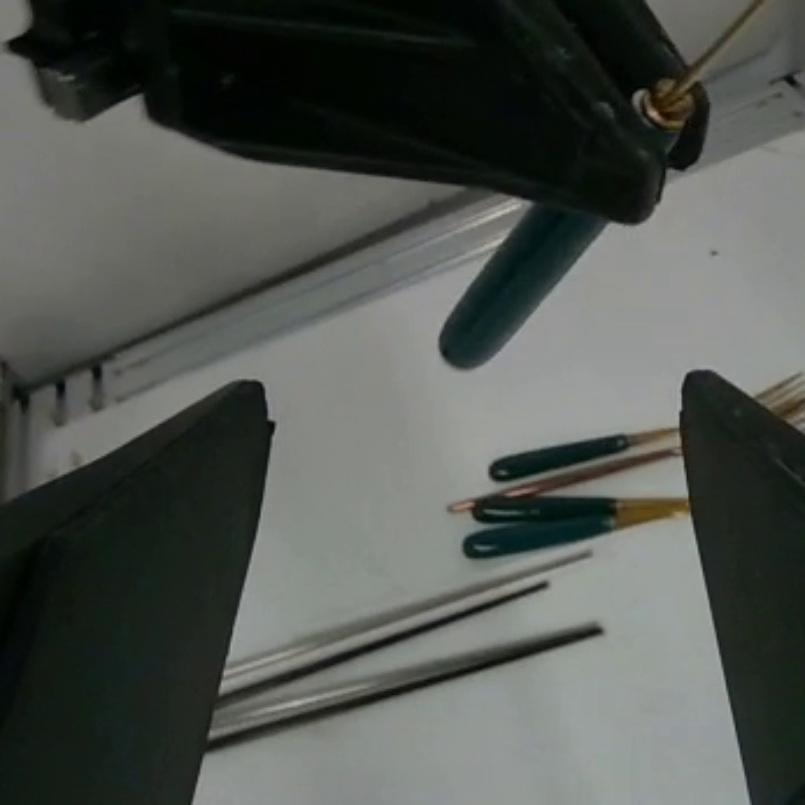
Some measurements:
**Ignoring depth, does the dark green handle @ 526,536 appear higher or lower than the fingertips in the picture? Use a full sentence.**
In the picture, the dark green handle @ 526,536 appears lower than the fingertips.

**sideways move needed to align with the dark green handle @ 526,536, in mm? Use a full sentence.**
Compared with the fingertips, the dark green handle @ 526,536 sits off to the side by 17 mm to the right.

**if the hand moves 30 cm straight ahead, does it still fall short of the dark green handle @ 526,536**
no

